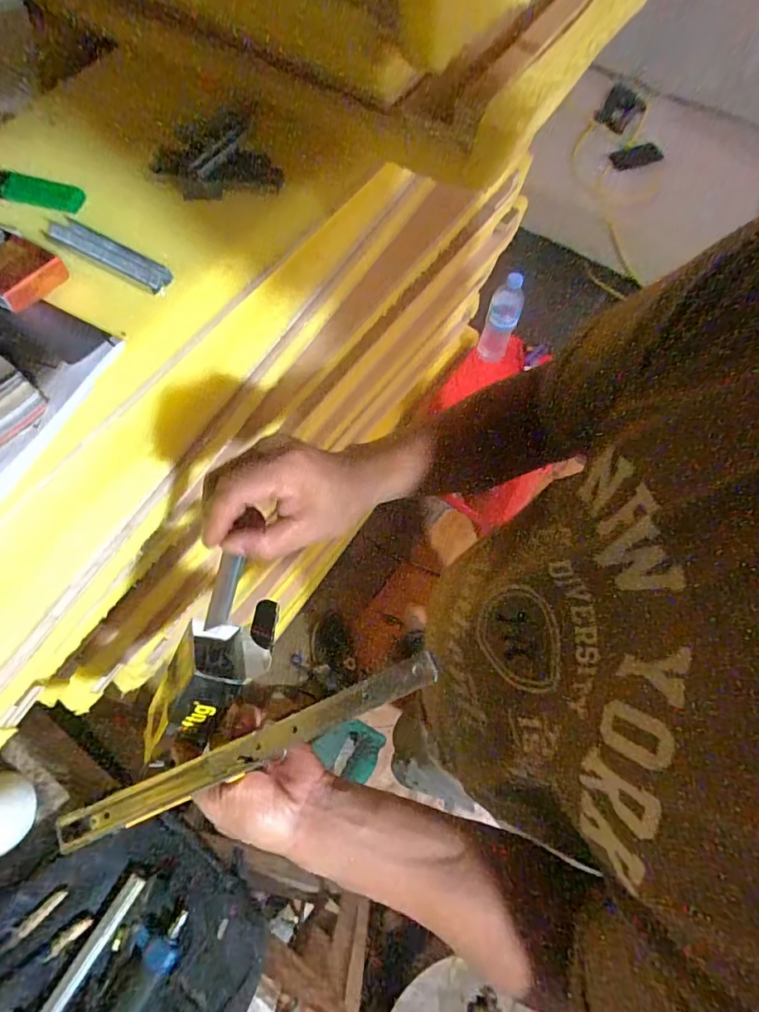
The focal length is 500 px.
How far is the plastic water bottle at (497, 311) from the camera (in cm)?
108.9
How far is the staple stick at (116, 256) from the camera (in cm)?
39.2
